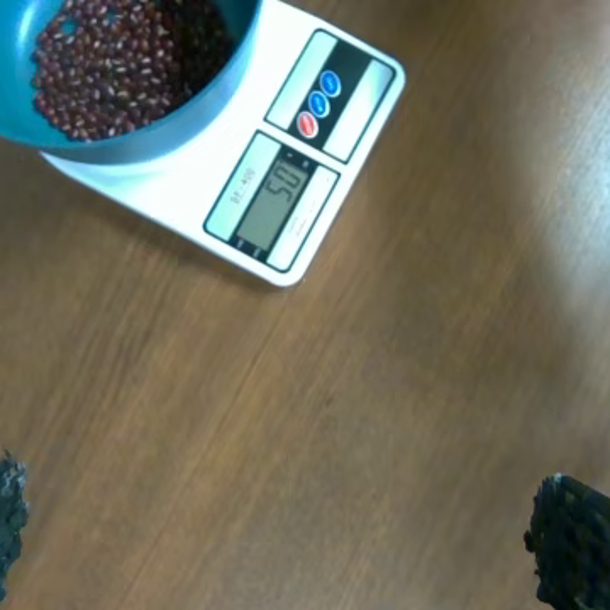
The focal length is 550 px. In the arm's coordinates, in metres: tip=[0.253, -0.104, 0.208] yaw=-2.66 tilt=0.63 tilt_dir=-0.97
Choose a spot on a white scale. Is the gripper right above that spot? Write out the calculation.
White scale: at (261, 175)
Where the gripper would land: (319, 432)
Error right in the picture ≈ -0.032 m
Error up in the picture ≈ 0.145 m
Picture right, in the arm's axes = (cos(yaw), sin(yaw)) = (cos(-2.66), sin(-2.66)) = (-0.886, -0.463)
Picture up, in the arm's axes = (-sin(yaw), cos(yaw)) = (0.463, -0.886)
Move = error right · picture right + error up · picture up = -0.032 · (-0.886, -0.463) + 0.145 · (0.463, -0.886) = (0.095, -0.114) m
Target = tip + move = (0.253, -0.104) + (0.095, -0.114) = (0.348, -0.218) m
Distance to move = √(0.095² + (-0.114)²) = 0.148 m
Lined up (within 0.02 m)? 0.148 ≥ 0.02, so no
